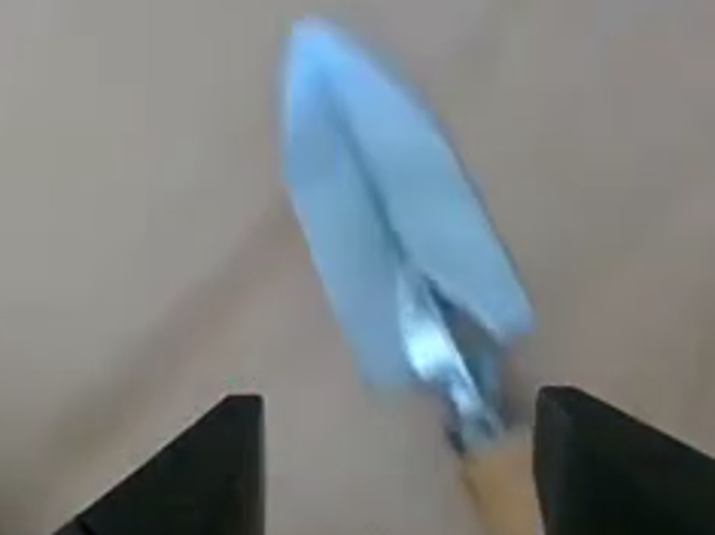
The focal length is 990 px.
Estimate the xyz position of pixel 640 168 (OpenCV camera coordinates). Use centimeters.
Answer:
(5.1, -1.8, 18.2)

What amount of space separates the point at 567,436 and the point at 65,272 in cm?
14.7

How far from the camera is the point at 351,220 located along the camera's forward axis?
192mm

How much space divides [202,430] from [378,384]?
0.343ft

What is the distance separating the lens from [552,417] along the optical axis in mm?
102

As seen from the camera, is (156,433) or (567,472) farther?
(156,433)

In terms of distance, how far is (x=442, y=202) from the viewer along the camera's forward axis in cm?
18.8

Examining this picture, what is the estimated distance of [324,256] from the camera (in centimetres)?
19.5

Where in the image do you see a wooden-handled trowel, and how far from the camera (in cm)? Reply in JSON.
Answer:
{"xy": [384, 226], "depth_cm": 19.1}

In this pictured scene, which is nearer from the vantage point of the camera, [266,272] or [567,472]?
[567,472]

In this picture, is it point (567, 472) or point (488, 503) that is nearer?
point (567, 472)

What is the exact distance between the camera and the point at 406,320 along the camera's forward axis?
19.0cm

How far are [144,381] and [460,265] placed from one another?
0.074 m

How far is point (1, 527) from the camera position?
0.731 ft

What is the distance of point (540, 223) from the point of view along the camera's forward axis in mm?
187

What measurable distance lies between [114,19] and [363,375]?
3.64 inches

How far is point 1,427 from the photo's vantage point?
0.727 ft

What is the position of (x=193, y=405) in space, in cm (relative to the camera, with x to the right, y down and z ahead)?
(-3.5, 2.9, 20.8)
